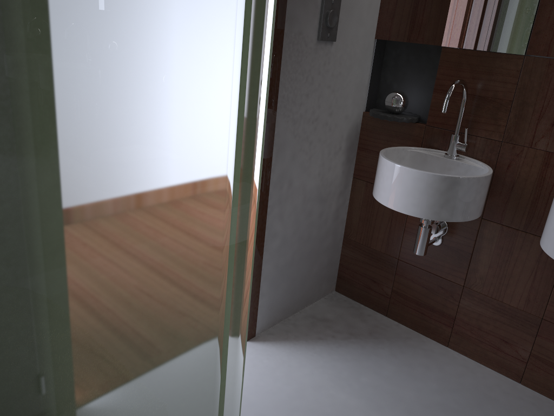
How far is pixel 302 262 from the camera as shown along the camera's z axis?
2.23 meters

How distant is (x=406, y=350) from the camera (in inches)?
83.9

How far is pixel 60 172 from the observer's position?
1.46 feet

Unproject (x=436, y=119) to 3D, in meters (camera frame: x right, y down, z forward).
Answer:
(0.66, -0.37, 2.00)

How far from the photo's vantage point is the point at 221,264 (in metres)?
0.65

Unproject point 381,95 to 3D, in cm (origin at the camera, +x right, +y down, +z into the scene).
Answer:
(49, -53, 227)

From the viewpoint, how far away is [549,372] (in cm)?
190

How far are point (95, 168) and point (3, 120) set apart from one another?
0.09 metres

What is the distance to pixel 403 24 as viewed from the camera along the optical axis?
2.01m

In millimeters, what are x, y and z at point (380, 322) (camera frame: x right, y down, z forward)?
(501, 553, 2319)

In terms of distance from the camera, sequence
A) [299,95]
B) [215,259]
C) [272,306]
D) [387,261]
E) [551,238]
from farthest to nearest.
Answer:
[387,261] > [272,306] > [299,95] > [551,238] > [215,259]

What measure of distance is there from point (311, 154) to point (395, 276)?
2.43 ft

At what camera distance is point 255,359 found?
1972 millimetres

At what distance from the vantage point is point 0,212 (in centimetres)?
42

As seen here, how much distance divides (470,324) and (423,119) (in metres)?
0.92

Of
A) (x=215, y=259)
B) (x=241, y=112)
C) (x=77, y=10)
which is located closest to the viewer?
(x=77, y=10)

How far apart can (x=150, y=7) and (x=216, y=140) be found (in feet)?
0.55

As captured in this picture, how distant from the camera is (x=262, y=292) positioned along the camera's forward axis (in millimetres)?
2060

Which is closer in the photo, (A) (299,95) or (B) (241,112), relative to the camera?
(B) (241,112)

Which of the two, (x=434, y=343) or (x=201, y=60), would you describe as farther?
(x=434, y=343)

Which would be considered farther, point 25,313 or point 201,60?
point 201,60

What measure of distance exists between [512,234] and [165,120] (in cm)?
174

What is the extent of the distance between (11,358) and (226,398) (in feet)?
1.25
